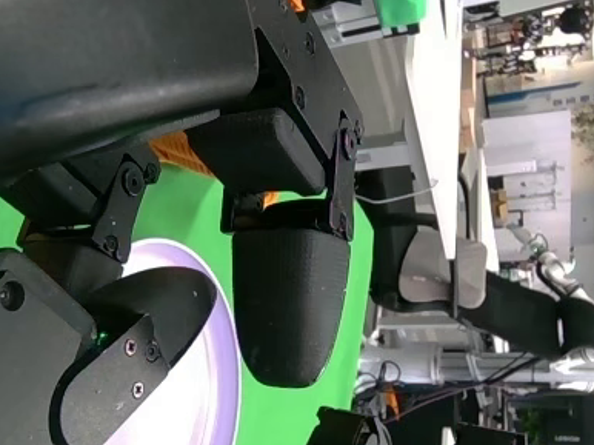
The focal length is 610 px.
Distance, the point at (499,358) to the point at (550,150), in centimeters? Around 274.2 cm, point to point.
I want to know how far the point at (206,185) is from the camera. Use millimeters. 484 mm from the camera.
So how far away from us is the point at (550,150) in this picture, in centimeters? It's roughly 483.4 cm from the lens.
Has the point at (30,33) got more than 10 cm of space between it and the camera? no
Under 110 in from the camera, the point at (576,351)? yes
